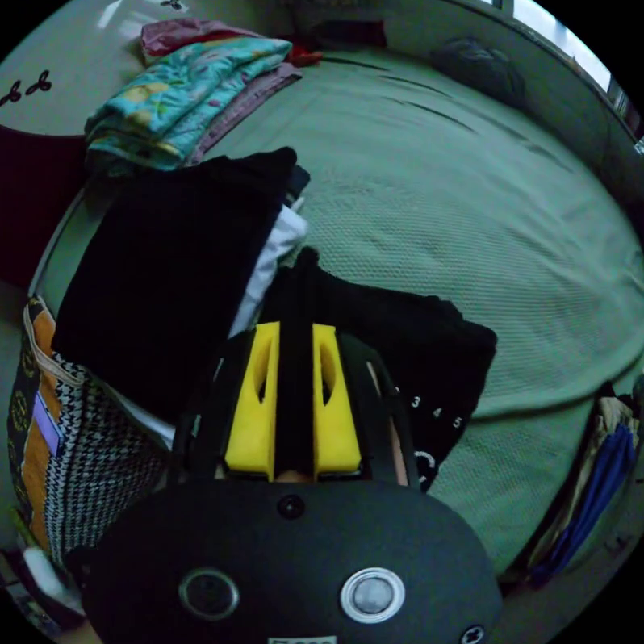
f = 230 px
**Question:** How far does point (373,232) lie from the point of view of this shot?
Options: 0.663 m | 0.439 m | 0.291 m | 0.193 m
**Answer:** 0.291 m

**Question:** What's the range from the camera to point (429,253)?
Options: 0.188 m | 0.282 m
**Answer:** 0.282 m

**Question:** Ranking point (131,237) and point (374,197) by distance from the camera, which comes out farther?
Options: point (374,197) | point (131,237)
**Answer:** point (374,197)

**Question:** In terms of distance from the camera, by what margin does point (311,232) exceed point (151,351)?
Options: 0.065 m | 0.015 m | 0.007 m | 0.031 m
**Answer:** 0.065 m

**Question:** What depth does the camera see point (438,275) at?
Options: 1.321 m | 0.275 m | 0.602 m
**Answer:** 0.275 m

